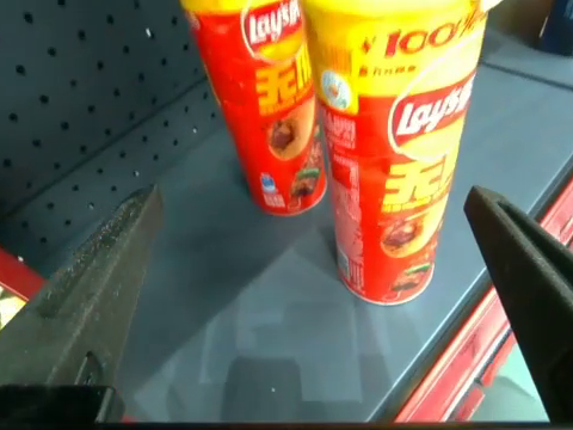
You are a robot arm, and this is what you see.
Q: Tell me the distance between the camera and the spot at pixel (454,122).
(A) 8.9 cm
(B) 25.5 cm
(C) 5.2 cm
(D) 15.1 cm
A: D
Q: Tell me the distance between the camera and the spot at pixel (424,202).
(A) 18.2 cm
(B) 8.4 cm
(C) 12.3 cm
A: A
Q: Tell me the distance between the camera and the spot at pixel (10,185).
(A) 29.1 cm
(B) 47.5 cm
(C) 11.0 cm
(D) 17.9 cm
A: A
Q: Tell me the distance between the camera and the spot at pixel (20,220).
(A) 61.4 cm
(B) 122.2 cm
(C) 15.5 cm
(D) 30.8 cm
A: D
